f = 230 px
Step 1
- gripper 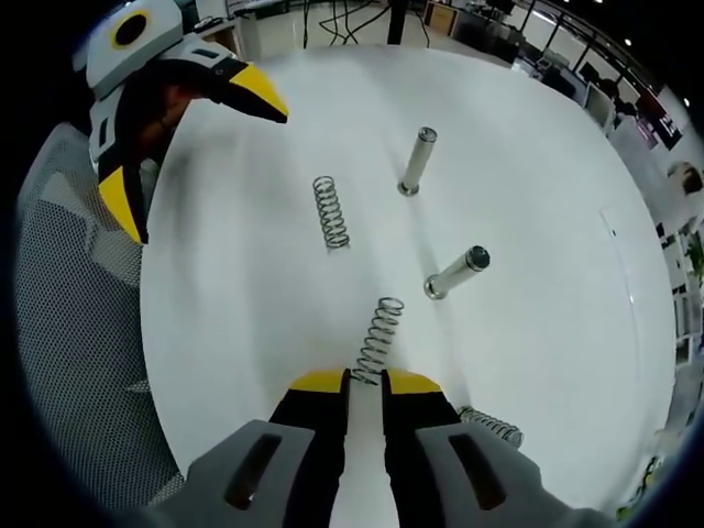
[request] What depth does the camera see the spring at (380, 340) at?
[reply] ~5.4 in
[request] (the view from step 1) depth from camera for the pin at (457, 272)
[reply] ~4.2 in
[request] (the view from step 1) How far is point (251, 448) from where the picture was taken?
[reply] ~1.8 in
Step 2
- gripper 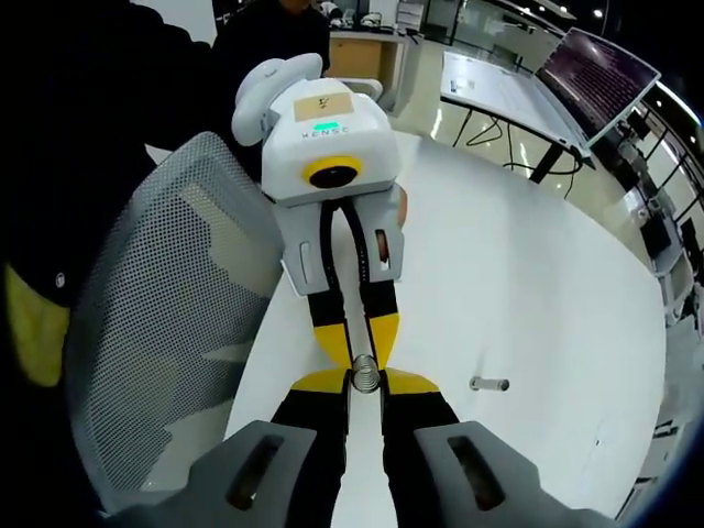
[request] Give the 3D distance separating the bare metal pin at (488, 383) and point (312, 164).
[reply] ~9.1 in
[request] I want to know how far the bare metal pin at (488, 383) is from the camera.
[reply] ~7.1 in
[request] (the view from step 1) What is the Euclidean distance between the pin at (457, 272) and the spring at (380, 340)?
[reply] ~2.4 in
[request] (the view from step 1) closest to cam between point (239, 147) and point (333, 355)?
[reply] point (333, 355)
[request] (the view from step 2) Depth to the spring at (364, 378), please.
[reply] ~4.6 in
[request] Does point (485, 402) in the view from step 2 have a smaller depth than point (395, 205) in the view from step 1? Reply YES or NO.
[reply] NO
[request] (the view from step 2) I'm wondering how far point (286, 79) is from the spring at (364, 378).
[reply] ~6.4 in
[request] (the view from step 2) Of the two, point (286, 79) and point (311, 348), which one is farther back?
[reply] point (311, 348)
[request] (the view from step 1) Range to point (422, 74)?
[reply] ~10.0 in
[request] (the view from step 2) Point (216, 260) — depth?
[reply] ~7.8 in
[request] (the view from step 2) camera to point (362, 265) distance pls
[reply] ~6.1 in
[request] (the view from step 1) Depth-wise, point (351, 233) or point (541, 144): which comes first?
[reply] point (351, 233)
